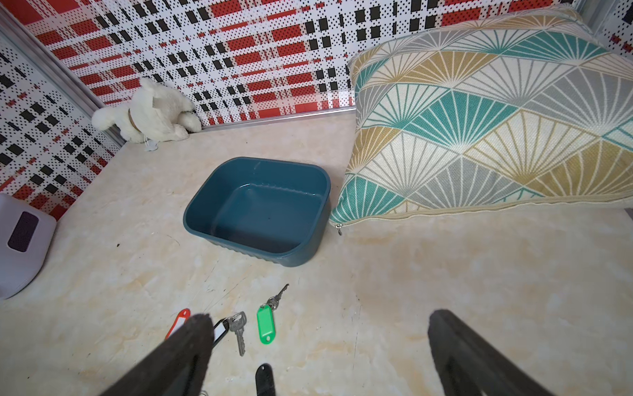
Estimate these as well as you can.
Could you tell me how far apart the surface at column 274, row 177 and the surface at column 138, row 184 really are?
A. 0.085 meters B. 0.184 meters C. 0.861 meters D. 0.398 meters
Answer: D.
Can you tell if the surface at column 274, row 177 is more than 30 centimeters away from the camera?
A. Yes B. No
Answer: A.
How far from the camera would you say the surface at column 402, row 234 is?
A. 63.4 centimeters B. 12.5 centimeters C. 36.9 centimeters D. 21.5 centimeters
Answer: C.
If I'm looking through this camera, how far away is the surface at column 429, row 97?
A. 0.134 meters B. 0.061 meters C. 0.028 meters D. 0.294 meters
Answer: D.
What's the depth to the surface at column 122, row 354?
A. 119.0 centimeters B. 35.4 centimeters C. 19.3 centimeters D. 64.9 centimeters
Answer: B.
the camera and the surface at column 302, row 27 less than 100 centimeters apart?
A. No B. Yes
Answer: B.
